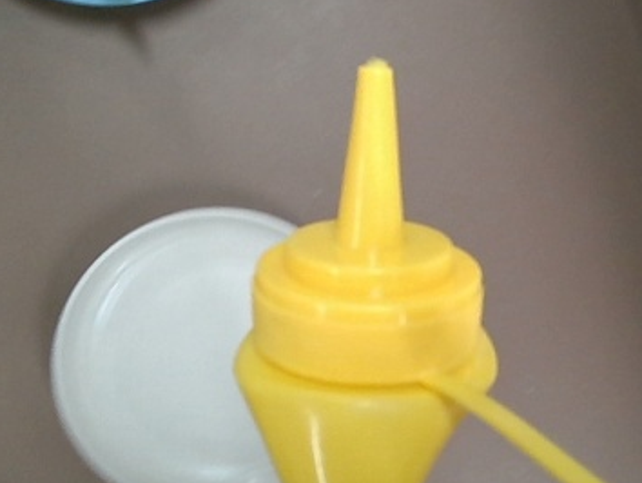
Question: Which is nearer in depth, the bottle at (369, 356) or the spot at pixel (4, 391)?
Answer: bottle at (369, 356)

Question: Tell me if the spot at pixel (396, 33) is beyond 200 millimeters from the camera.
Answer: yes

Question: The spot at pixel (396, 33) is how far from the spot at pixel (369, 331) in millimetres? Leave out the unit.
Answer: 418

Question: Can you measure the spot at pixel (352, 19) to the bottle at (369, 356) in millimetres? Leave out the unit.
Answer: 417

